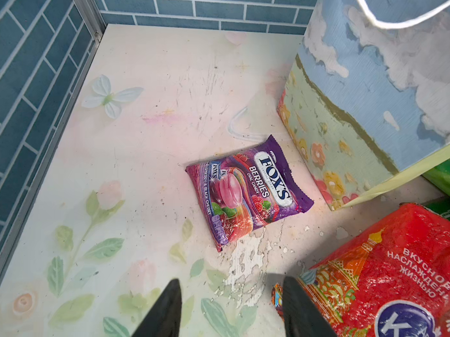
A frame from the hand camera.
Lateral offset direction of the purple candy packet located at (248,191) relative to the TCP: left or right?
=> right
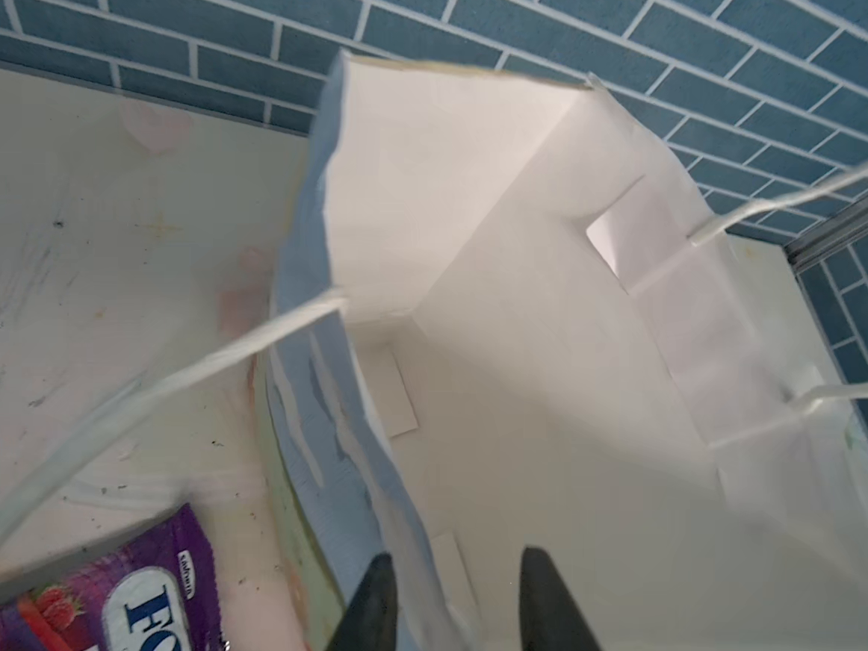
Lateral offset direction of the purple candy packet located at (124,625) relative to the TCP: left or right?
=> left
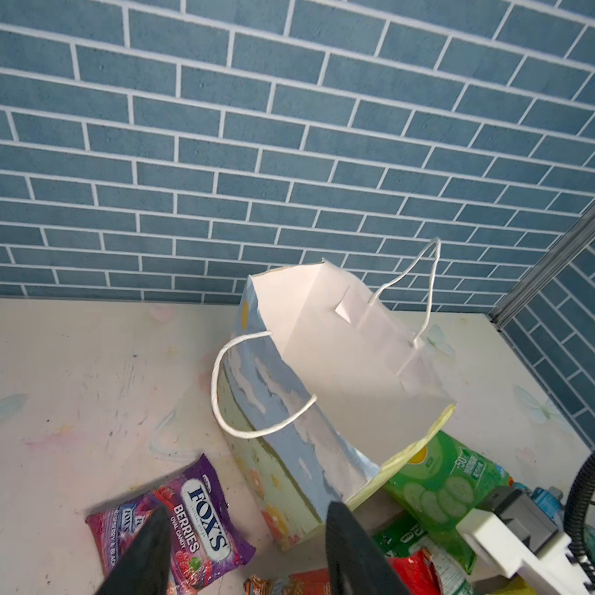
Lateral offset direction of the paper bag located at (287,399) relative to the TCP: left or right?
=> right
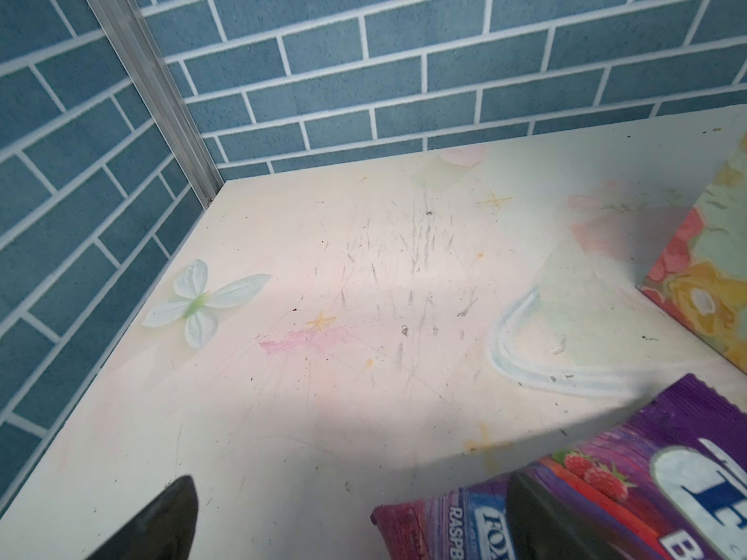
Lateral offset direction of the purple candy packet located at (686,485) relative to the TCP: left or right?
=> right
